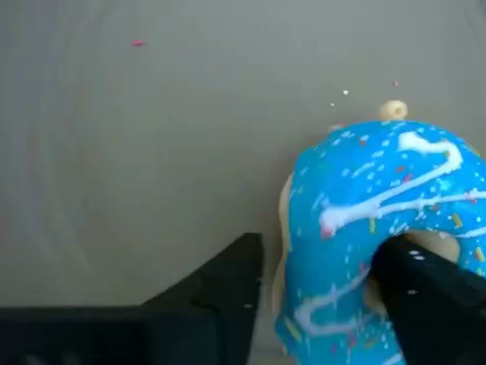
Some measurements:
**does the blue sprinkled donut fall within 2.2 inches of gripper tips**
Yes.

